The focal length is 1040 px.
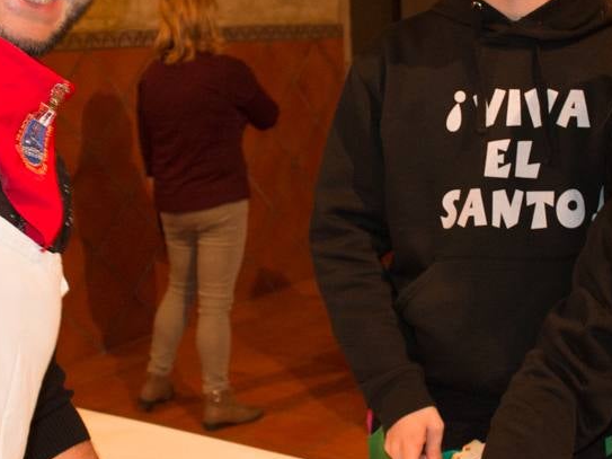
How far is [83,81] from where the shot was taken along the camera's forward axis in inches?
188

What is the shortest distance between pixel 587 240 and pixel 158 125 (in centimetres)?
279

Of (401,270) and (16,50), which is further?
(401,270)

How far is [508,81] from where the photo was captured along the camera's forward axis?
1.81 meters

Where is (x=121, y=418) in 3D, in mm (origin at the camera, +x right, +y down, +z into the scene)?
(-346, 356, 2002)

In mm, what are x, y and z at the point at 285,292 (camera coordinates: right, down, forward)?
(-115, 370, 6165)

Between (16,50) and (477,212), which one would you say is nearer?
(16,50)

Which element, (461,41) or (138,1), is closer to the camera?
(461,41)

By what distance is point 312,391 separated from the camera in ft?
14.9

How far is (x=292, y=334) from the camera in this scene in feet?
17.6

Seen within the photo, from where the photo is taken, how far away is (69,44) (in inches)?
184

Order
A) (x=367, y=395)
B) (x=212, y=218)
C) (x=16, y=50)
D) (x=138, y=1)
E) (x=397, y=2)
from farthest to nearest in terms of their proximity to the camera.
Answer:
(x=397, y=2), (x=138, y=1), (x=212, y=218), (x=367, y=395), (x=16, y=50)

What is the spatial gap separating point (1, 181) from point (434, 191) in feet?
3.07

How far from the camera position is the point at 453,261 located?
1785mm

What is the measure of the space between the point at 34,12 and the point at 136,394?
351 cm

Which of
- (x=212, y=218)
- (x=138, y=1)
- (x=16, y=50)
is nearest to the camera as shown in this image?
(x=16, y=50)

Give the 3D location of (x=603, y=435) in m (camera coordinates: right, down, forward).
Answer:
(0.51, 0.35, 1.77)

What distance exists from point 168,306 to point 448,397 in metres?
2.59

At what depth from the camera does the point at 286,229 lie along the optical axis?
6.23 m

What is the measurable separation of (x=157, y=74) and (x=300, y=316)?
6.34ft

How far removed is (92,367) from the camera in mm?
4847

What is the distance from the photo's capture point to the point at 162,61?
166 inches

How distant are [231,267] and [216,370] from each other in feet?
1.37
